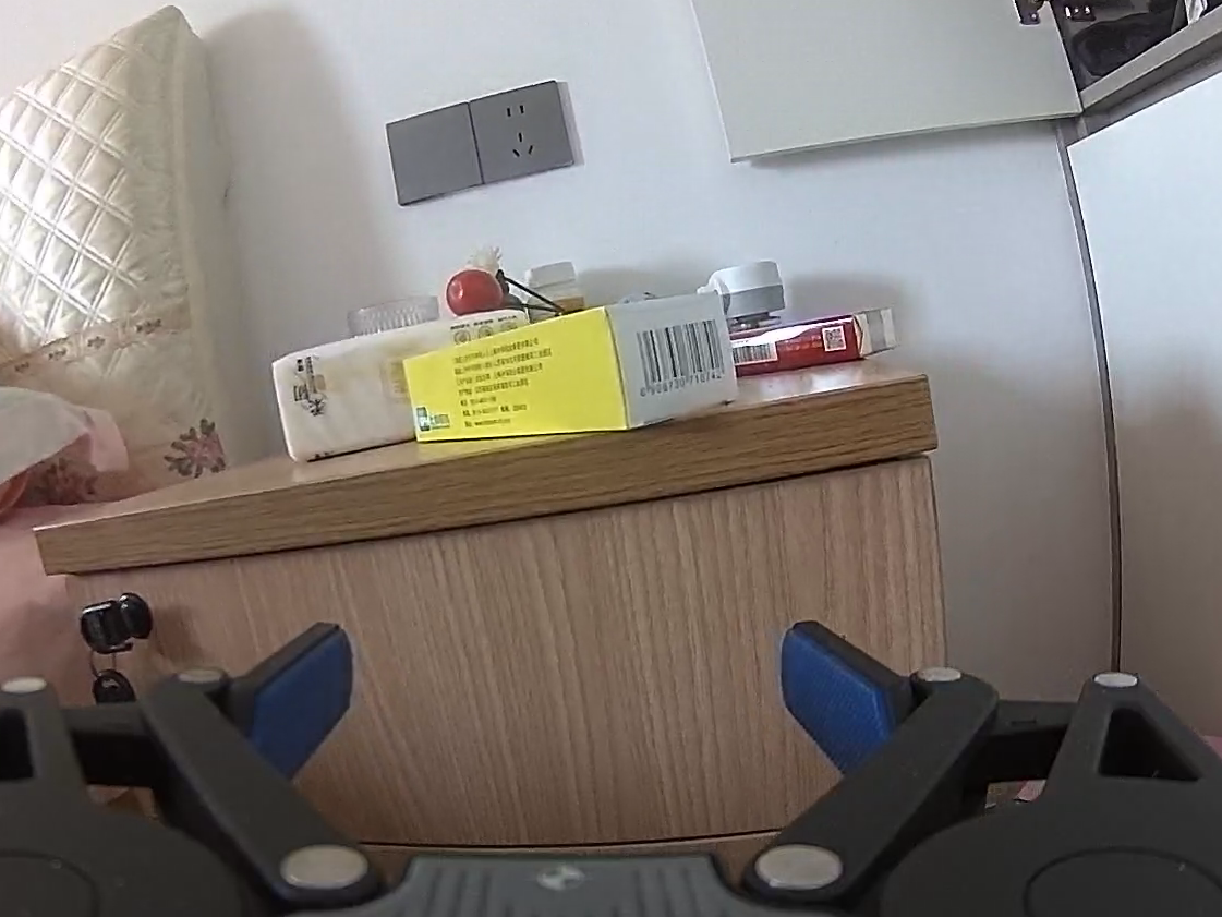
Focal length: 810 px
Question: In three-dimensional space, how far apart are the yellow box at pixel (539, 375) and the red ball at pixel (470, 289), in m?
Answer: About 0.187 metres.

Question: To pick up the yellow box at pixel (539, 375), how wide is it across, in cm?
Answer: It measures about 4.0 centimetres.

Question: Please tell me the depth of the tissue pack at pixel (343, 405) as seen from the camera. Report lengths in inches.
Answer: Depth: 15.6 inches.

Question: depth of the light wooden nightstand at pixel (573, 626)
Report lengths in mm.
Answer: Estimated at 290 millimetres.

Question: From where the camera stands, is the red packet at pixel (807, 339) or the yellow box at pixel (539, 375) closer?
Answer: The yellow box is closer to the camera.

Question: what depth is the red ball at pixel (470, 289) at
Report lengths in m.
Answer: 0.455 metres from the camera.

